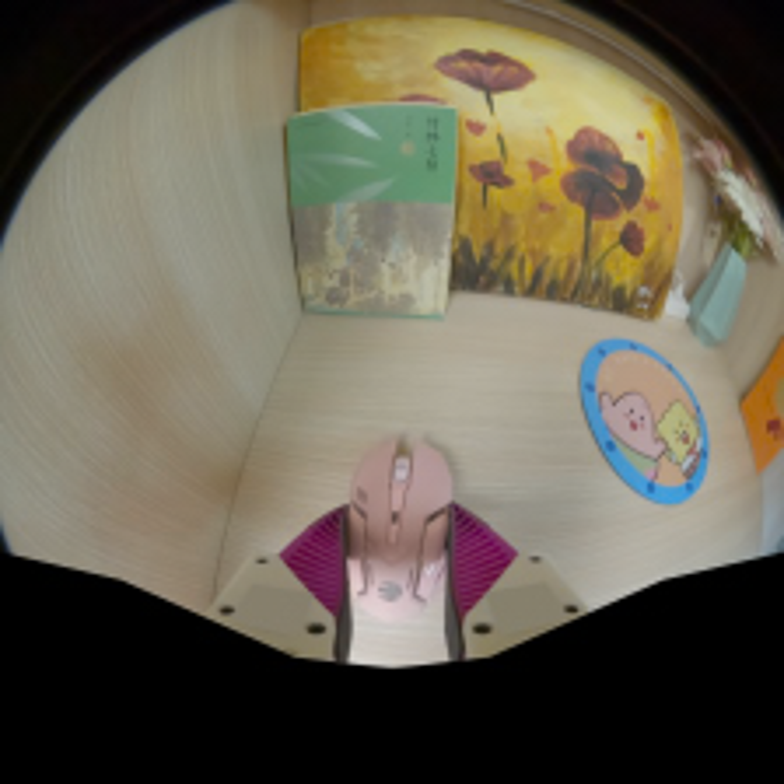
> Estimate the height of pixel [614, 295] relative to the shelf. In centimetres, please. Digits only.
3.2
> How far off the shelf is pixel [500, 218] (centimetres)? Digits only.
10.0
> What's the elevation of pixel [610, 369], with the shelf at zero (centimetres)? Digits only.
0.0
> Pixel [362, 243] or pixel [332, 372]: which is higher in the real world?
pixel [362, 243]
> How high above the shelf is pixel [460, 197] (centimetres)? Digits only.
12.0
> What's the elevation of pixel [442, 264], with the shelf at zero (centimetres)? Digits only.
6.2
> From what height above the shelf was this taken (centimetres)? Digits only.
22.1
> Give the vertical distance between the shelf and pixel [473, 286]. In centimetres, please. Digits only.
1.5
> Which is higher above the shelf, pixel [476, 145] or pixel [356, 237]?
pixel [476, 145]
